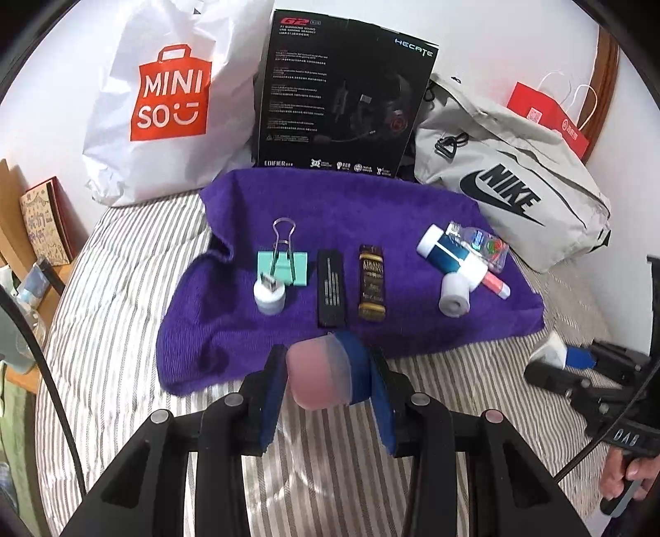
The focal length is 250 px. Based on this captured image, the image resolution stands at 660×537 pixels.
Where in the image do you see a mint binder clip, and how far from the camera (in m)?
(283, 267), 0.204 m

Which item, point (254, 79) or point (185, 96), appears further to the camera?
point (254, 79)

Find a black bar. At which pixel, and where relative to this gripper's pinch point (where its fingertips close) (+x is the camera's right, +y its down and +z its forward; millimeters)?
[331, 289], offset (4, -32, 71)

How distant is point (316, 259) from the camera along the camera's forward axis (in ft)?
0.764

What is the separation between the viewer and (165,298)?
7.37 inches

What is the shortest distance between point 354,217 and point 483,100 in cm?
26.2

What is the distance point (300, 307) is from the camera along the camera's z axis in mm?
199

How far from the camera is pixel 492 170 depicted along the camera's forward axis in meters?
0.274

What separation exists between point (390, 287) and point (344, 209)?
0.115 meters

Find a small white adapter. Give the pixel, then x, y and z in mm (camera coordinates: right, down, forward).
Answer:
[269,295], at (-40, 7, 175)

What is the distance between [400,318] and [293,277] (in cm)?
9.7

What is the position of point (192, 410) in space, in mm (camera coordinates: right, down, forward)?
(-91, 84, 141)

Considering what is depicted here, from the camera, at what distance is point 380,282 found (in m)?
0.216

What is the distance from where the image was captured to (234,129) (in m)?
0.241

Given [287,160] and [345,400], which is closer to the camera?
[345,400]

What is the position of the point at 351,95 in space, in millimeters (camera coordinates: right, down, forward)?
(31, -238, 250)

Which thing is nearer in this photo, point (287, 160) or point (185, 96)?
point (185, 96)

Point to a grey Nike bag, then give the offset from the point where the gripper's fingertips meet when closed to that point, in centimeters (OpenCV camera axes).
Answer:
(512,194), offset (26.4, -16.5, 14.0)

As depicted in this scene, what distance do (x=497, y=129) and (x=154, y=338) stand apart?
479 mm

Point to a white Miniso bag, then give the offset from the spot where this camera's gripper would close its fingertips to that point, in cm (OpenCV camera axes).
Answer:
(165,99), offset (-15.3, -21.3, 2.5)

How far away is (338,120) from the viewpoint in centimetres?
27.8

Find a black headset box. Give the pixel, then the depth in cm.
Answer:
[342, 95], 24.9 cm

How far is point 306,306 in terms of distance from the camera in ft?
0.657
